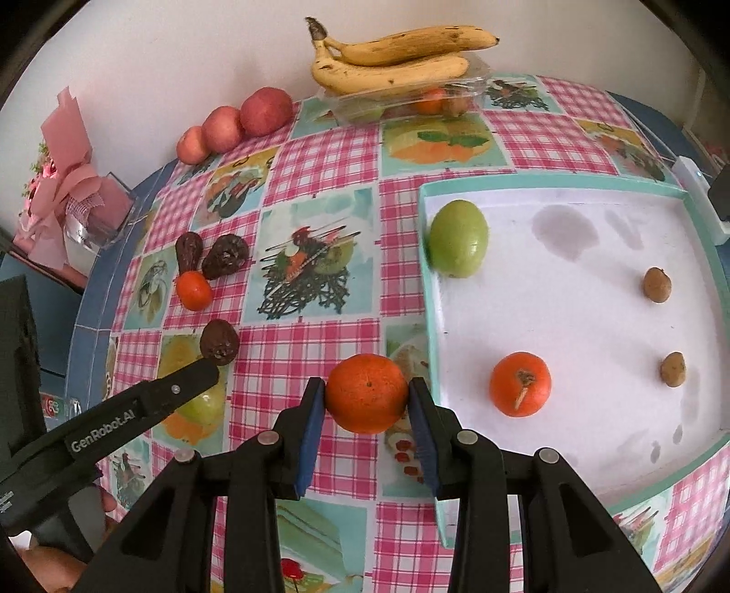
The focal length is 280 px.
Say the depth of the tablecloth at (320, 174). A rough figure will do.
25 centimetres

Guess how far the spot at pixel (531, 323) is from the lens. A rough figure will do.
16 centimetres

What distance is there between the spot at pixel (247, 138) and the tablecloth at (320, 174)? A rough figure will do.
22 centimetres

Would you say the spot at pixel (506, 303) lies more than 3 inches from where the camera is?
Yes

